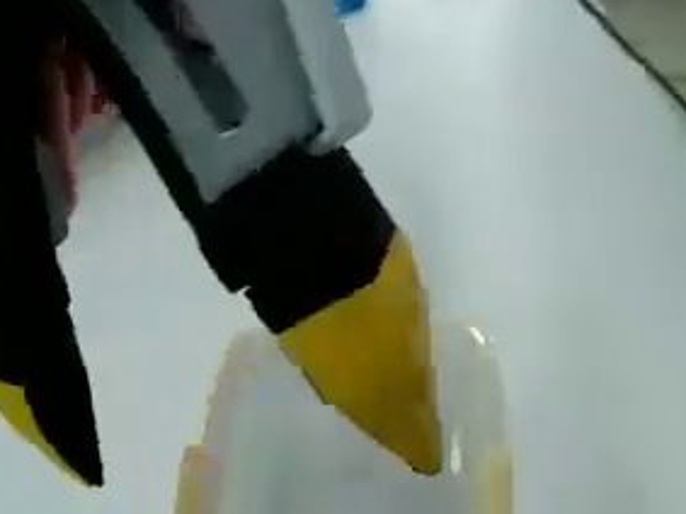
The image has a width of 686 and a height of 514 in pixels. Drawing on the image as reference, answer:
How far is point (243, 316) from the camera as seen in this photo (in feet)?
1.038

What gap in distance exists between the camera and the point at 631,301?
244 mm

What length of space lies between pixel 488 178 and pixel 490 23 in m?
0.268

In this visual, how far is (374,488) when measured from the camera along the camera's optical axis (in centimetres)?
22.2

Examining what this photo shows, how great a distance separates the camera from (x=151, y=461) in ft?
0.879

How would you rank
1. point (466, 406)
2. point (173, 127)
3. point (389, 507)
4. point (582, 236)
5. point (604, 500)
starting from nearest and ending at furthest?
1. point (173, 127)
2. point (604, 500)
3. point (389, 507)
4. point (466, 406)
5. point (582, 236)

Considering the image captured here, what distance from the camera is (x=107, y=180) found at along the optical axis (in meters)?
0.504

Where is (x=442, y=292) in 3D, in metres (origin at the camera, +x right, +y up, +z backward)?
(0.056, -0.020, -0.284)

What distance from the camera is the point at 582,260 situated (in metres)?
0.270

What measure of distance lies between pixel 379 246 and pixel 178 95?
0.133 feet

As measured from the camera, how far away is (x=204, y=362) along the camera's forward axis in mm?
302

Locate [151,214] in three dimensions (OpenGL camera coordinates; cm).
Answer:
(-16.9, 4.0, -42.8)

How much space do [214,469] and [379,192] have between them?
20.8 centimetres

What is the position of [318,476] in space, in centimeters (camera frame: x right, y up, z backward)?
(-1.5, -10.5, -23.4)

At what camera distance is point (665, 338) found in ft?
0.734

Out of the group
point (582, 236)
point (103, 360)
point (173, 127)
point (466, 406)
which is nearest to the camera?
point (173, 127)

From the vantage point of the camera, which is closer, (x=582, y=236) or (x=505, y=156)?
(x=582, y=236)

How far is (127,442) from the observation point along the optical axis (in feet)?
0.924

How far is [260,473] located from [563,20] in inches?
20.17

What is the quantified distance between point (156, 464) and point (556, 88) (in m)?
0.403

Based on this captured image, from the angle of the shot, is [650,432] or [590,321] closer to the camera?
[650,432]

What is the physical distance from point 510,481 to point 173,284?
26.2 cm

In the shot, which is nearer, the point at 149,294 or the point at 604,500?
the point at 604,500
